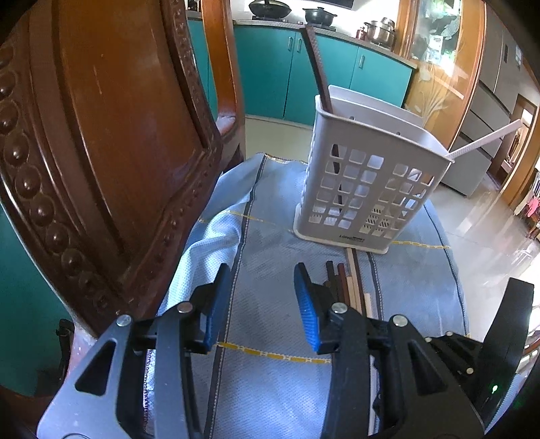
camera to the white slotted utensil basket @ [371, 189] distance pls
Answer in cm. A rough figure will do.
18

In the actual world, point [335, 64] is how far from the dark brown chopstick @ [317, 68] (cm)? A rough figure will do.
140

If I'm looking through this camera, how far away is the blue cloth @ [270, 236] (cm)? A rough figure will do.
24

